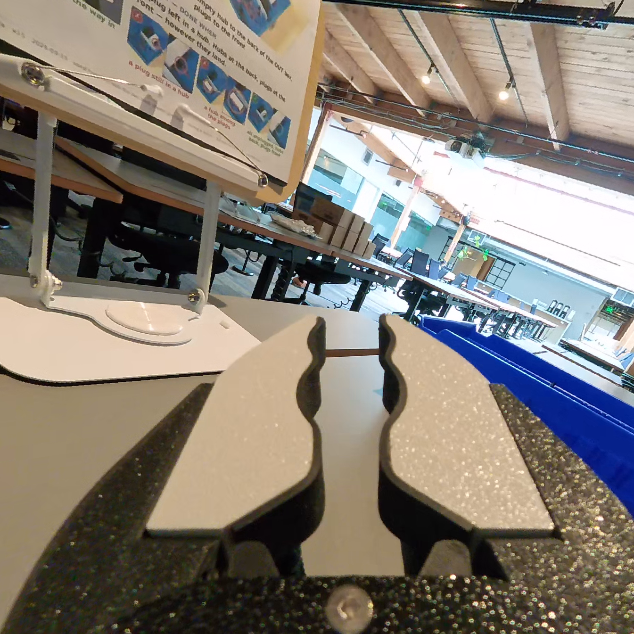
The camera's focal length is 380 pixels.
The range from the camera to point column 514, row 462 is seventy millimetres.
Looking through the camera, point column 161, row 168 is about two thousand two hundred forty-eight millimetres away.
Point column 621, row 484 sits two hundred eighty-nine millimetres from the camera.
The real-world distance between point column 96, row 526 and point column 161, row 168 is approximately two thousand four hundred fifty-six millimetres.
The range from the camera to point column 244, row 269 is four thousand four hundred eighty-one millimetres.
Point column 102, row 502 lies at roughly sixty-eight millimetres from the camera.
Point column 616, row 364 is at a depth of three thousand nine hundred thirty millimetres.
